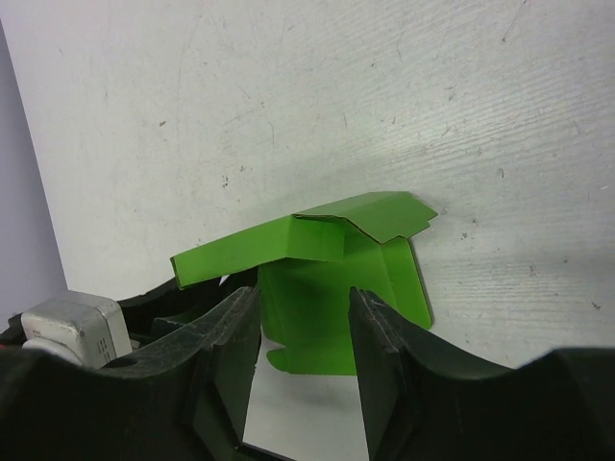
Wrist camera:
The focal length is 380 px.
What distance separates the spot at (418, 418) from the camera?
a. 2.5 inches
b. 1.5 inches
a.
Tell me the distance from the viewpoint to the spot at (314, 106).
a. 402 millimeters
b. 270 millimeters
b.
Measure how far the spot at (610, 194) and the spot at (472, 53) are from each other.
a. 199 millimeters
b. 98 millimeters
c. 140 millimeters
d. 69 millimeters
b.
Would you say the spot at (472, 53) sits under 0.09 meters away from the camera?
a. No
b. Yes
a.
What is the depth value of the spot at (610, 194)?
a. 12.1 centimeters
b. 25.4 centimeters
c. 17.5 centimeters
c.
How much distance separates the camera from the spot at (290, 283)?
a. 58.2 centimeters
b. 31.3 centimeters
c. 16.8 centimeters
b.
